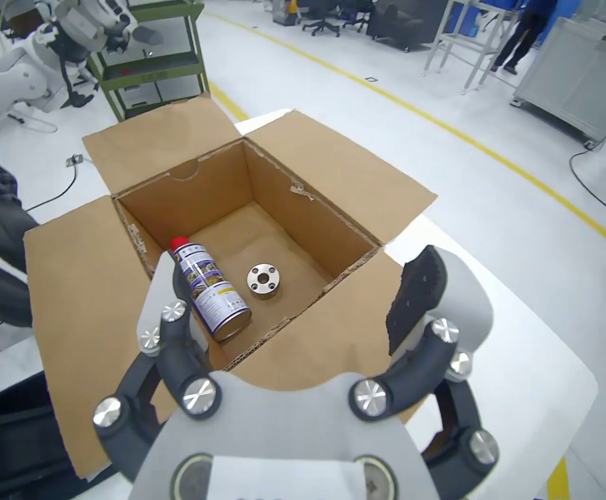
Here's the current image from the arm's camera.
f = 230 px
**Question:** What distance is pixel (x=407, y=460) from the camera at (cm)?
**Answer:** 4.8

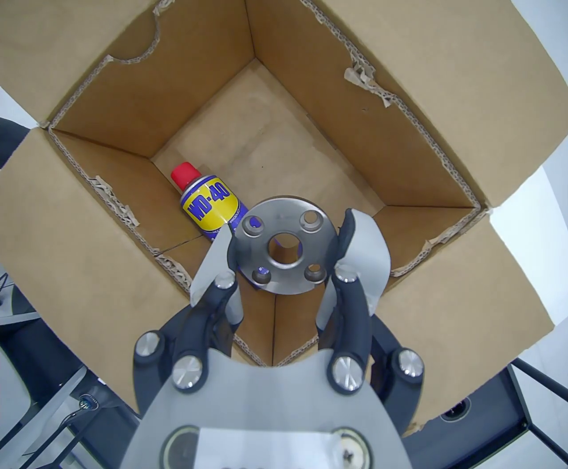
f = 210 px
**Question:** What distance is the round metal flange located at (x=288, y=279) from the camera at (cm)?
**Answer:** 11.4

